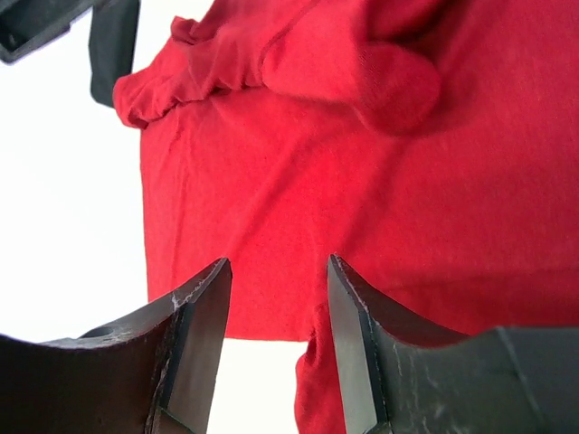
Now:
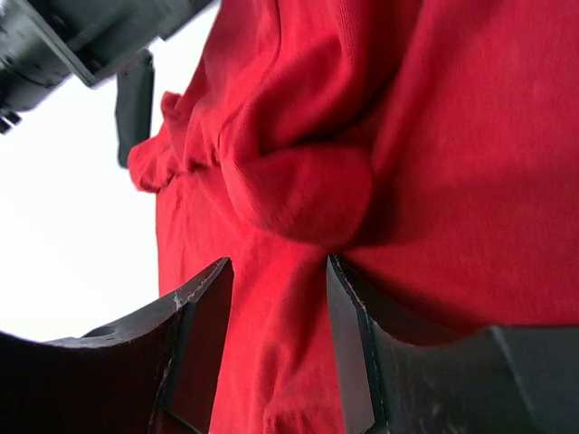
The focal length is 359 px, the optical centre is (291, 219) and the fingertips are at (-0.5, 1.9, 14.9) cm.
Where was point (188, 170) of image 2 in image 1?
[205, 95]
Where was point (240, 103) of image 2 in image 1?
[290, 20]
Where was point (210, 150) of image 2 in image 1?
[243, 71]
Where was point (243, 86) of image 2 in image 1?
[293, 7]
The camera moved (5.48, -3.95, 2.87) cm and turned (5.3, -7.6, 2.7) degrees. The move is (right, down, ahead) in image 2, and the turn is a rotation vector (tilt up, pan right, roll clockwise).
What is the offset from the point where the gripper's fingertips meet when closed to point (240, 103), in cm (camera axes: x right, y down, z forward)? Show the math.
Match in image 1: (290, 20)
Lens distortion: small
Corrected for the turn = (290, 20) rotated by (-5.3, 7.6, -2.7) degrees = (329, 59)
Disparity in x = 329 - 240 = 89 px
Pixels from centre = 329 - 291 = 38 px
Depth = (focal length × move right - pixels from centre × move ahead) / disparity = (359 × 5.48 - 38 × 2.87) / 89 = (1967.32 - 109.06) / 89 = 1858.26 / 89 = 20.9 cm
Right of the camera = (x - centre x) × depth / focal length = (240 - 291) × 20.9 / 359 = -3.0 cm
Down from the camera = (y - centre y) × depth / focal length = (103 - 219) × 20.9 / 359 = -6.8 cm
Offset = (right, down, depth) - fingertips = (-3.0, -6.8, 20.9) - (-0.5, 1.9, 14.9) = (-2.5, -8.7, 6.0) cm
Would closing now pinch that exact spot? no
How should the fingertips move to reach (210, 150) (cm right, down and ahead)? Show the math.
Match in image 1: (243, 71)
Lens distortion: small
Corrected for the turn = (243, 71) rotated by (-5.3, 7.6, -2.7) degrees = (286, 111)
Disparity in x = 286 - 210 = 76 px
Pixels from centre = 286 - 291 = -5 px
Depth = (focal length × move right - pixels from centre × move ahead) / disparity = (359 × 5.48 - (-5) × 2.87) / 76 = (1967.32 - (-14.35)) / 76 = 1981.67 / 76 = 26.1 cm
Right of the camera = (x - centre x) × depth / focal length = (210 - 291) × 26.1 / 359 = -5.9 cm
Down from the camera = (y - centre y) × depth / focal length = (150 - 219) × 26.1 / 359 = -5.0 cm
Offset = (right, down, depth) - fingertips = (-5.9, -5.0, 26.1) - (-0.5, 1.9, 14.9) = (-5.4, -6.9, 11.2) cm
Would closing now pinch that exact spot? no
